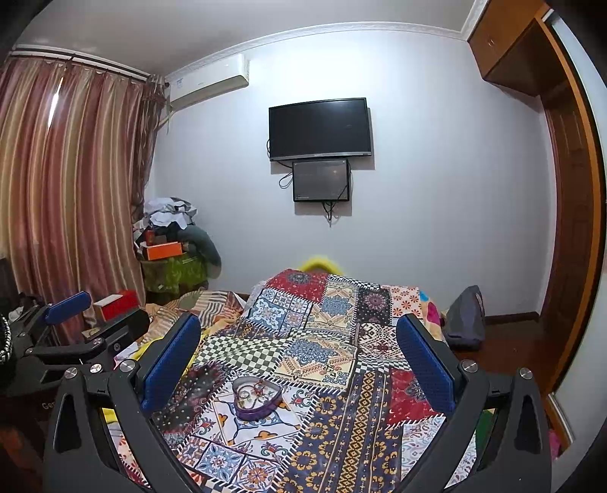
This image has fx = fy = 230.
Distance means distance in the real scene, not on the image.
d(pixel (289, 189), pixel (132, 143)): 164 cm
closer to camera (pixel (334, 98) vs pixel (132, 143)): pixel (334, 98)
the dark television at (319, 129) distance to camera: 149 cm
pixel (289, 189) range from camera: 171 cm
